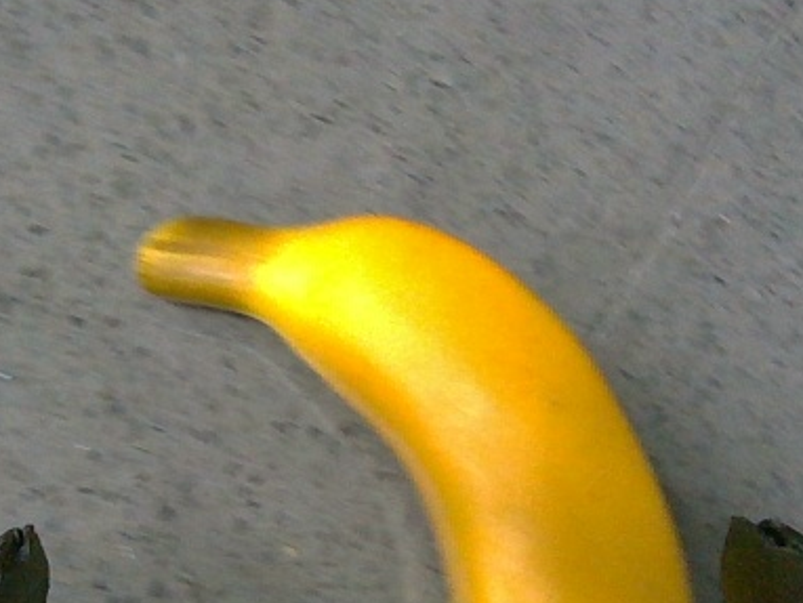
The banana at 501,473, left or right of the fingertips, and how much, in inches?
Right: 1.0 inches.

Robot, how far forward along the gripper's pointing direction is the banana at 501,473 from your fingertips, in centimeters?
About 2.8 centimeters.

